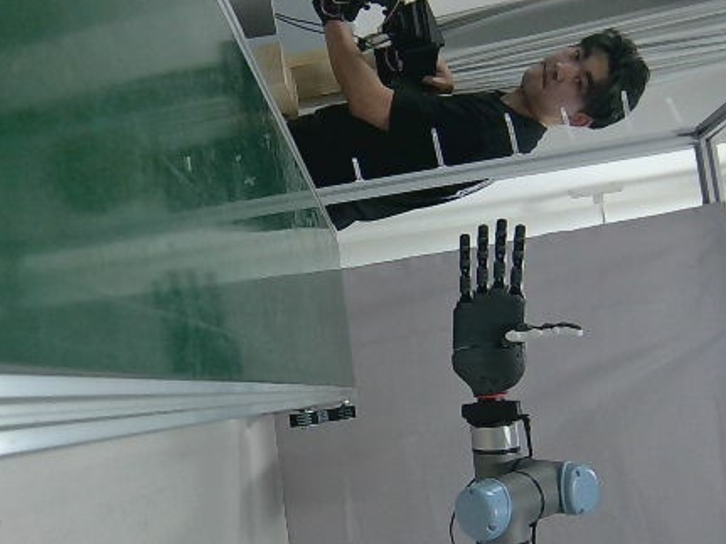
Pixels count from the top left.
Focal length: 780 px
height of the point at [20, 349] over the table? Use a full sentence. Measured up from the table, the point at [20, 349] is at 0.0 centimetres.
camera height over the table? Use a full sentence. The lens's height over the table is 8.8 centimetres.
